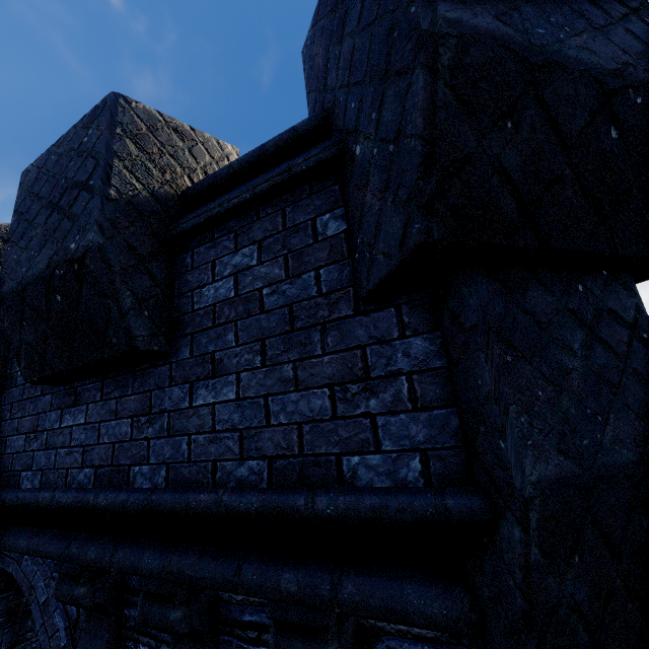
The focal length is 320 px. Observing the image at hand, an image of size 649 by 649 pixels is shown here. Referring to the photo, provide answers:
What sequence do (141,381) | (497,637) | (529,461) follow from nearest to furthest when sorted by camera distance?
(529,461) → (497,637) → (141,381)

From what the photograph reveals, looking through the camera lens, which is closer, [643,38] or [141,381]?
[643,38]

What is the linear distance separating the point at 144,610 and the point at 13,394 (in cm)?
243

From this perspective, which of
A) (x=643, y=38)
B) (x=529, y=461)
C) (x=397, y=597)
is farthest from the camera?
(x=643, y=38)

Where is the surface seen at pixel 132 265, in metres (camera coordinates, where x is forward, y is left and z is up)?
(2.00, 1.18, 0.36)

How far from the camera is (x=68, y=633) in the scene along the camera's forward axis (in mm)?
2695

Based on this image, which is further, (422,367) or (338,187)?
(338,187)

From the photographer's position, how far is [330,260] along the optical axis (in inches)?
65.2

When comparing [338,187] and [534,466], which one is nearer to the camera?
[534,466]

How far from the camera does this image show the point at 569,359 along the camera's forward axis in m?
1.17

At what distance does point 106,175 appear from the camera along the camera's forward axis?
78.7 inches

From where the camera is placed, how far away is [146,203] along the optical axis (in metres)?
2.19

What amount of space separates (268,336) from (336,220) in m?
0.71

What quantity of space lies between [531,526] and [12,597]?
649cm

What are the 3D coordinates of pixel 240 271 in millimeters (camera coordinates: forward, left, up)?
(1950, 503, 320)

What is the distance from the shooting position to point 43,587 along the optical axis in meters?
2.91

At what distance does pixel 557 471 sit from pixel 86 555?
9.29ft

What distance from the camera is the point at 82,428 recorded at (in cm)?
241

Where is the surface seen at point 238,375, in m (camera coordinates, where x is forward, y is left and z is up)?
(1.79, 0.47, -0.28)

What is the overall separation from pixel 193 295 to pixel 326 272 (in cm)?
98

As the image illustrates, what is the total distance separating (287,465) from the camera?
153 cm

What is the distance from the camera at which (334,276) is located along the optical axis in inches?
63.9

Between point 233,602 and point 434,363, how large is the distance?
6.68ft
